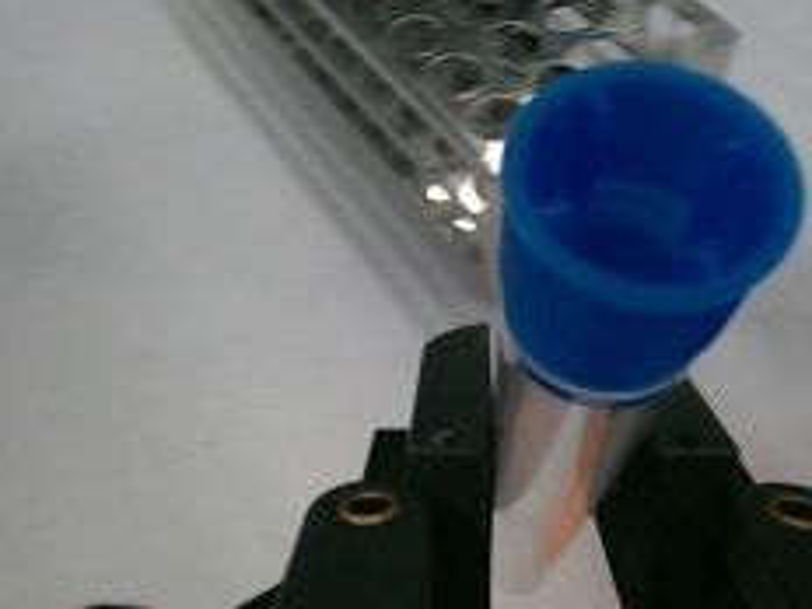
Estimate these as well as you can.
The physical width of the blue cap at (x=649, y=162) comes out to 1.8 centimeters.
